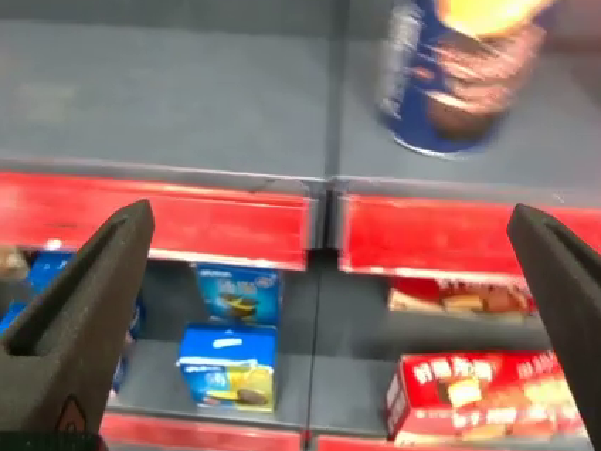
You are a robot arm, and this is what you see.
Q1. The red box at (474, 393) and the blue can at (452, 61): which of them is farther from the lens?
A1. The red box.

